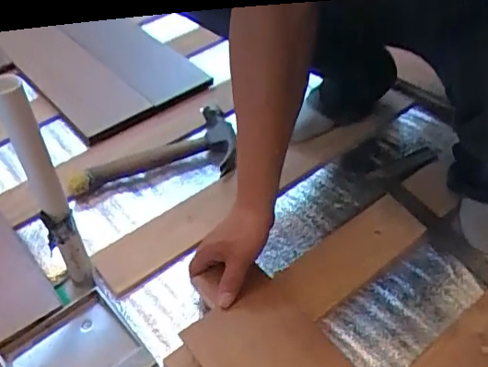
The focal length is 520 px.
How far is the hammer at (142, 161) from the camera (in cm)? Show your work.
Edge pixels: (70, 196), (225, 115)
Physical size across the line of sight: about 29.6 cm
Size in the image = sqrt((225 - 70)^2 + (196 - 115)^2) = 175 px
Distance from the camera = focal length * physical size / size in the image = 520 * 29.6 / 175 = 88.0 cm
